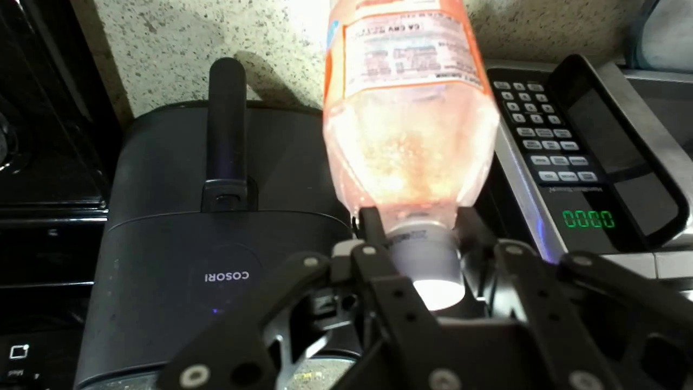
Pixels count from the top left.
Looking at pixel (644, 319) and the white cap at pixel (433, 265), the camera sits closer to pixel (644, 319).
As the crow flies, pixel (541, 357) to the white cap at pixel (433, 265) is 7.1 cm.
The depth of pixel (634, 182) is 33.1 cm.
